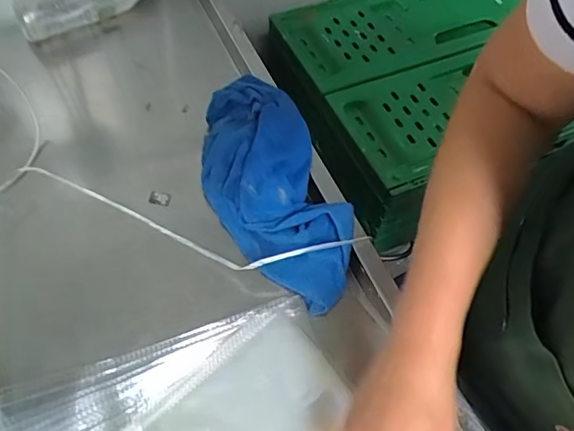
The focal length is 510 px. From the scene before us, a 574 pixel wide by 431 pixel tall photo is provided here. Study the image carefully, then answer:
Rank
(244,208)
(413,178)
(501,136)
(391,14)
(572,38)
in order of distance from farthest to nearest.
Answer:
(391,14), (413,178), (244,208), (501,136), (572,38)

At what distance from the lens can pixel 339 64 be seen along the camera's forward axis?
0.808 meters

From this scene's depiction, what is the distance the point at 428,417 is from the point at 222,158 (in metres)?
0.362

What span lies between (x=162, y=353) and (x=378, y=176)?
362 millimetres

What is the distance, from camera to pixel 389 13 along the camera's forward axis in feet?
2.925

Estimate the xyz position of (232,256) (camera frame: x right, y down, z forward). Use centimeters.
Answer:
(-6.0, 4.5, 55.5)

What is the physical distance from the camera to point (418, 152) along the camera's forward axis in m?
0.709

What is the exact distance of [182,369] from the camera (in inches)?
19.72

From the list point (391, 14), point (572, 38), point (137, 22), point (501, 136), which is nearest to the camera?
point (572, 38)

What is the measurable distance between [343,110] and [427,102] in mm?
128

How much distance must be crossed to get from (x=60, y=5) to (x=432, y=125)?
57.4cm

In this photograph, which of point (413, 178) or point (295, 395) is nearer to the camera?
point (295, 395)

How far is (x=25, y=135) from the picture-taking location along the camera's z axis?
759 millimetres

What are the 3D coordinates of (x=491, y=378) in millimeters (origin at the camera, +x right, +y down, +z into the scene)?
(196, 156, 486)

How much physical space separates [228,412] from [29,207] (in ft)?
1.084

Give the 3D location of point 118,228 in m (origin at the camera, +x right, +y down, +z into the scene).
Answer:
(-0.193, 0.015, 0.583)

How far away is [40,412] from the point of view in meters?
0.461

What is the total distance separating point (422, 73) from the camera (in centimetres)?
79.5

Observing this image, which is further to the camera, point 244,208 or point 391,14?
point 391,14

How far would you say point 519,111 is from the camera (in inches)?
14.70

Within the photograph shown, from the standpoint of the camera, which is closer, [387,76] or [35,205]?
[35,205]

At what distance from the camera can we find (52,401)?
0.471m

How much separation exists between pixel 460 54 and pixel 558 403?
0.608m
